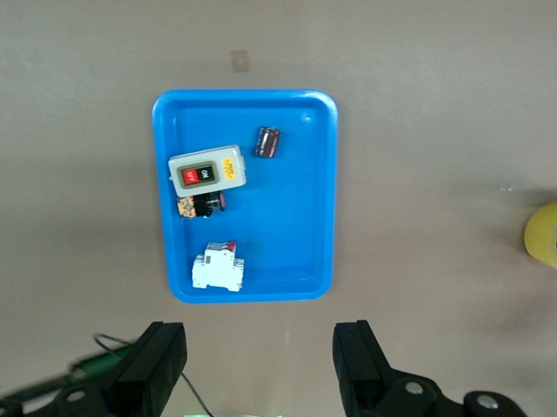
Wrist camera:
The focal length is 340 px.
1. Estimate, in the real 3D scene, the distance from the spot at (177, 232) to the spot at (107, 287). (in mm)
168
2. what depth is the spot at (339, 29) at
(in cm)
48
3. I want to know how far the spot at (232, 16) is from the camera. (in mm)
466
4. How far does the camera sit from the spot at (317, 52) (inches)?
19
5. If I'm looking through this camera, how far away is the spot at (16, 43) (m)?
0.46
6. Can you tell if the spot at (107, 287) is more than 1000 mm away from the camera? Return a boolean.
False
